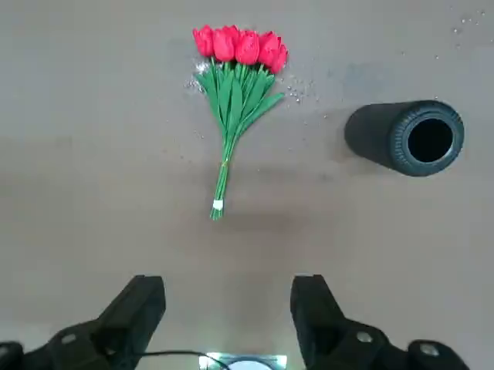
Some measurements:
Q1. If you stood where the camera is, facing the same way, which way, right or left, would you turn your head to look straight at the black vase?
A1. right

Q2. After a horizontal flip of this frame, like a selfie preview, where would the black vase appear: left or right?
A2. left

